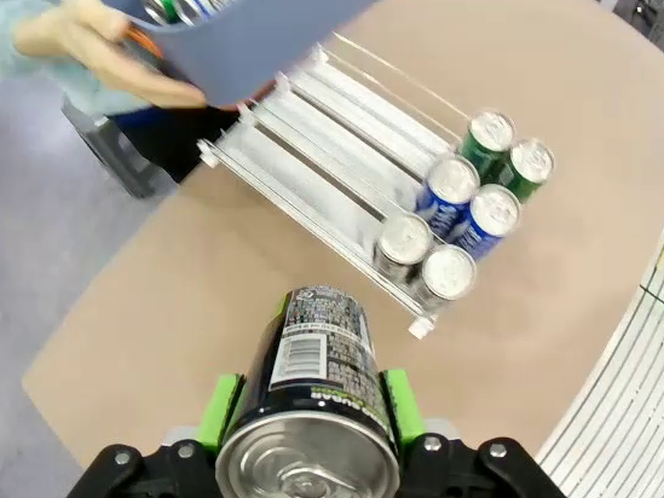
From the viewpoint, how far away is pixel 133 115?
62.8 cm

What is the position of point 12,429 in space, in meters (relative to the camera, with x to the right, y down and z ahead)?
(-1.259, 0.715, 1.283)

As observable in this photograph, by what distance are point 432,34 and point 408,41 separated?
46mm

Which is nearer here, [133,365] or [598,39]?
[133,365]

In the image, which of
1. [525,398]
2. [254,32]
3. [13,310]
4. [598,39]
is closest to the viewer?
[254,32]

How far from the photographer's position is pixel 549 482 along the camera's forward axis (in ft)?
0.28

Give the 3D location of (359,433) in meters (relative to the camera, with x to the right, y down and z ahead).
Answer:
(0.007, 0.044, 0.098)

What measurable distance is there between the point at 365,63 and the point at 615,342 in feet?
2.02

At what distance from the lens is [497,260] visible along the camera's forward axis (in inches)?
20.98

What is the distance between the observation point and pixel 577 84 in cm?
60.5

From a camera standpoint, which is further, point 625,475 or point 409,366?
point 625,475

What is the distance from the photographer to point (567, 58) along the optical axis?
619 mm

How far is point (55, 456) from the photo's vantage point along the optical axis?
1263 millimetres

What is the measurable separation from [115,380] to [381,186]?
0.43 meters

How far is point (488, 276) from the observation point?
0.53 metres

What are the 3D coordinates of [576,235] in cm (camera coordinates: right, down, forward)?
(33.9, -2.0, 53.8)

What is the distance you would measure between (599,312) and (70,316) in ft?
2.40

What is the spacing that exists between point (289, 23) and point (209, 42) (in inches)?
2.92

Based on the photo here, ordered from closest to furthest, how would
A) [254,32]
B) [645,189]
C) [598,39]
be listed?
1. [254,32]
2. [645,189]
3. [598,39]

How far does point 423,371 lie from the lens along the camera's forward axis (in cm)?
50.1

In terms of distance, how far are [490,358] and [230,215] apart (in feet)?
1.24

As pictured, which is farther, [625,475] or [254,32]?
[625,475]

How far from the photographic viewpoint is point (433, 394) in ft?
1.62
